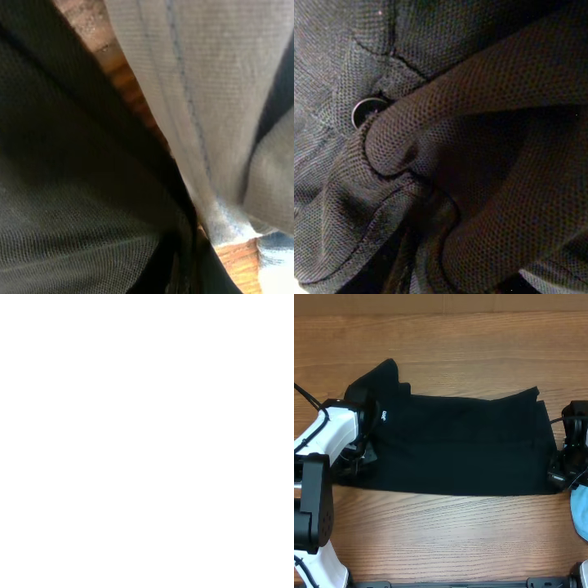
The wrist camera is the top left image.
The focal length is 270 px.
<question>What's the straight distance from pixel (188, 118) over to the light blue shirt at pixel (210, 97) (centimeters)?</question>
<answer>0.8 centimeters</answer>
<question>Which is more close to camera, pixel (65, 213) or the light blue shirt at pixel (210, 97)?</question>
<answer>The light blue shirt at pixel (210, 97)</answer>
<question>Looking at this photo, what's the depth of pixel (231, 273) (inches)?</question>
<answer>4.1 inches</answer>
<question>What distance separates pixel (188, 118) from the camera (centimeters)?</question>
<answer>6.0 centimeters</answer>
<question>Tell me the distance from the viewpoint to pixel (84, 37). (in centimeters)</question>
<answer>6.0 centimeters</answer>
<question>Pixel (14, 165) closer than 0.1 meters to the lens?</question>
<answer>Yes</answer>
